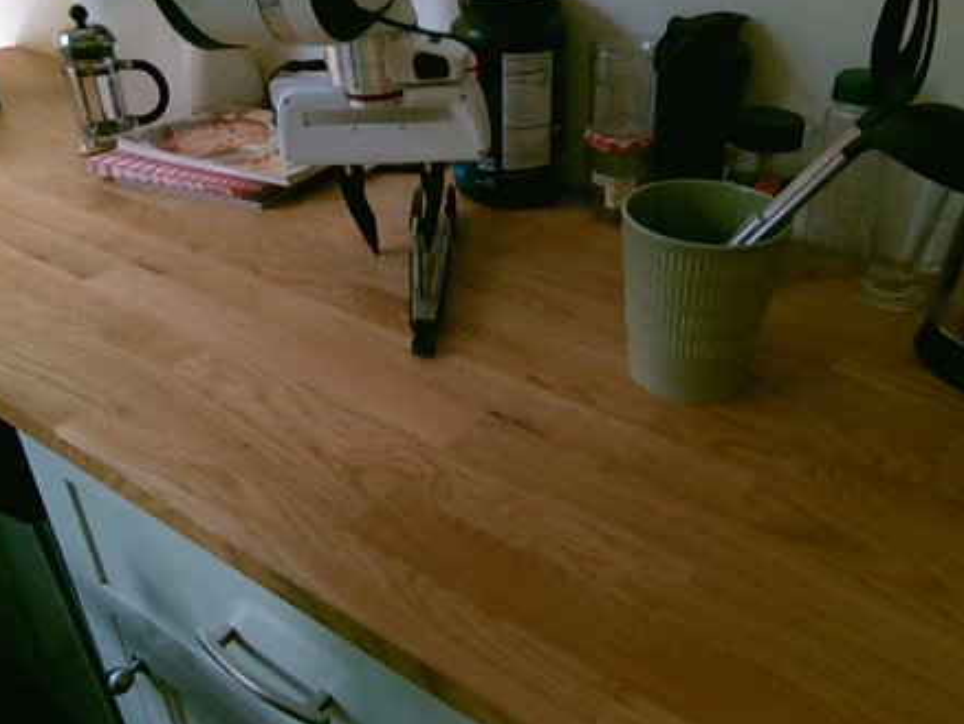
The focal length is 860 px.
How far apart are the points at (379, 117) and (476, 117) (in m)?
0.091
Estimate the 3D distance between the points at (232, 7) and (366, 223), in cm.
25.5
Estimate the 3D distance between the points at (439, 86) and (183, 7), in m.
0.215
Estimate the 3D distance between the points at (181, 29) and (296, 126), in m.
0.145
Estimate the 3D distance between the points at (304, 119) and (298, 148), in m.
0.028
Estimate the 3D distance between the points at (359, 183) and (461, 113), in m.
0.127
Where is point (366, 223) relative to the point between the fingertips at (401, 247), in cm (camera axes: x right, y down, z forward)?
-3.2, -2.2, -2.3
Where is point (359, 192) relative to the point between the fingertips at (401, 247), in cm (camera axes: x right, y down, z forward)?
-3.6, -4.9, -3.9
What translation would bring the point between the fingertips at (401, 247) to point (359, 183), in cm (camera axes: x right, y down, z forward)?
-3.5, -5.7, -4.4
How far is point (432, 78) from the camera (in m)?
0.752
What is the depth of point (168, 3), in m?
0.662
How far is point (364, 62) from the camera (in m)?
0.740
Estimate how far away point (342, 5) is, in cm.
63.7
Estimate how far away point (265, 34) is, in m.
0.664
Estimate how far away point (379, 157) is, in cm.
81.1
